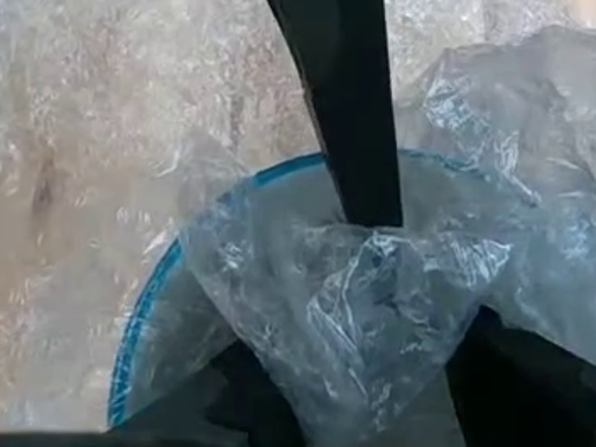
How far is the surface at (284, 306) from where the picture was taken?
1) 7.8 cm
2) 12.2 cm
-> 1
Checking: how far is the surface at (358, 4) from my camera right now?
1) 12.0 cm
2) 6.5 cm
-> 2
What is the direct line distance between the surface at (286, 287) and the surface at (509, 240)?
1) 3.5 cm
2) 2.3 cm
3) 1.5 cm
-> 1
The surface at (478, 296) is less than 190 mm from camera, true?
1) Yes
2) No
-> 1
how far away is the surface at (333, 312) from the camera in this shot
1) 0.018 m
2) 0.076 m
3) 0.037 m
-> 2
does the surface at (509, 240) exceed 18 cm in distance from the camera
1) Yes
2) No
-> 2
